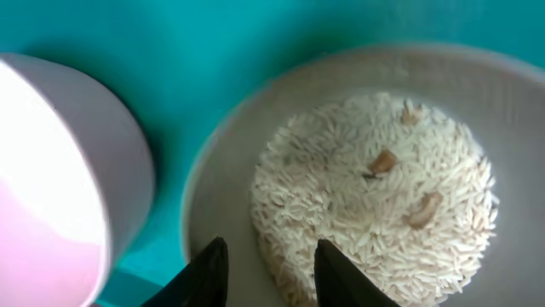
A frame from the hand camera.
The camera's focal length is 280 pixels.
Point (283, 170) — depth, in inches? 4.7
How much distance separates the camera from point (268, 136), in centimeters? 11.7
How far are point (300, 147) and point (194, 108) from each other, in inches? 2.0
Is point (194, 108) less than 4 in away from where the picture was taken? nope
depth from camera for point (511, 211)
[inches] 3.8
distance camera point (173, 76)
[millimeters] 123
